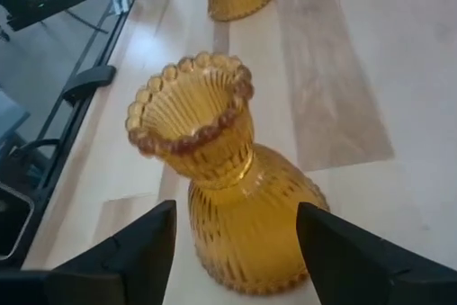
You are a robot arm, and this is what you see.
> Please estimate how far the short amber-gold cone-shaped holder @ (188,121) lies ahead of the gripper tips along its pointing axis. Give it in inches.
Close to 0.5 in.
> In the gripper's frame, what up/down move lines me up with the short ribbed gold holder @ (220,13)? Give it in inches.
Go 3.6 in up.
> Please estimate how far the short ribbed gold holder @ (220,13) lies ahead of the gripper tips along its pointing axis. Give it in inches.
Close to 8.2 in.
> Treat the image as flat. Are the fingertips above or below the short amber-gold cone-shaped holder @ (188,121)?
In the image, the fingertips are below the short amber-gold cone-shaped holder @ (188,121).
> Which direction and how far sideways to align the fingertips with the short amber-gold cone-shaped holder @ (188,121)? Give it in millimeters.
Close to 19 mm left.
